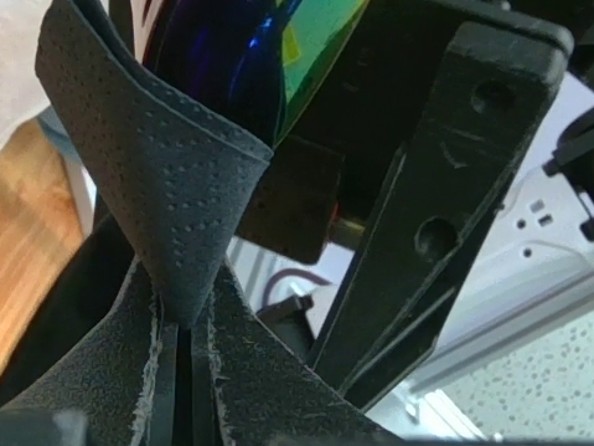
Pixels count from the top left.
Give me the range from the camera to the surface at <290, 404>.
I'd estimate 8.2 cm.
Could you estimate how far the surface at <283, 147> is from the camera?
Roughly 21.0 cm.
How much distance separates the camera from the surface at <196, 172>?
10.5 cm.
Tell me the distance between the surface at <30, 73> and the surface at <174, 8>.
Roughly 47.9 cm in a straight line.
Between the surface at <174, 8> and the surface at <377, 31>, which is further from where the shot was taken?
The surface at <377, 31>, it's more distant.
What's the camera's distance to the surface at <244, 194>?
That's 10.9 cm.
